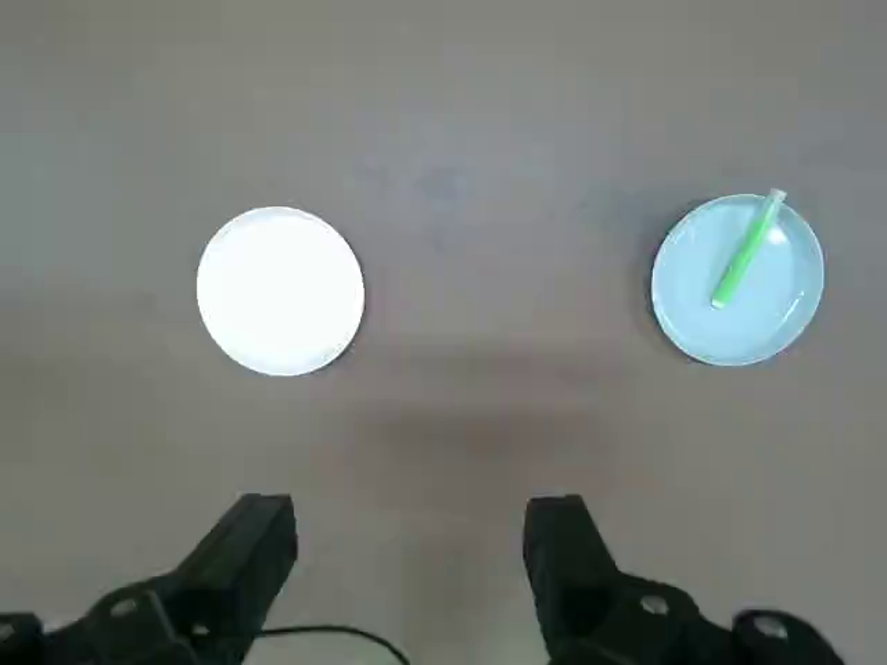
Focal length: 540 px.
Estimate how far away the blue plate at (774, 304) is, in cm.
59.4
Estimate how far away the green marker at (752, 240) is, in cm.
55.2
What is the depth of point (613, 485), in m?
0.628
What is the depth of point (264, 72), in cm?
56.8
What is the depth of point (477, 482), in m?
0.629
